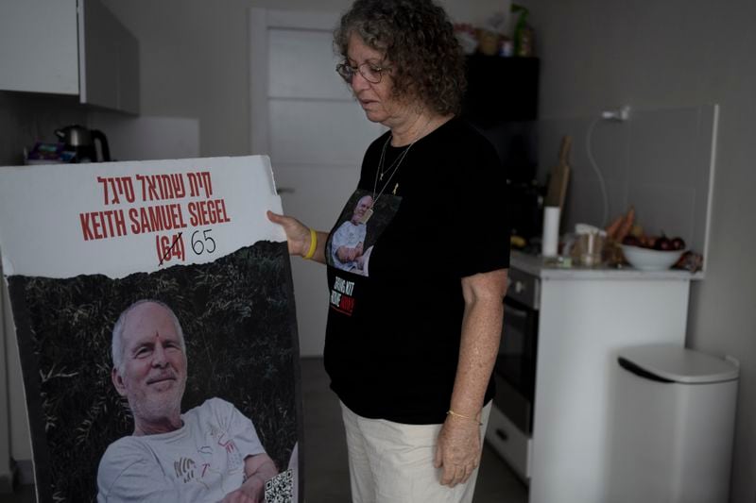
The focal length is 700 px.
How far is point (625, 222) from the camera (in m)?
2.621
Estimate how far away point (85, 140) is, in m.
2.812
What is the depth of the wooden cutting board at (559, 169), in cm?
326.2
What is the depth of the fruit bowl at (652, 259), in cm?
235.2
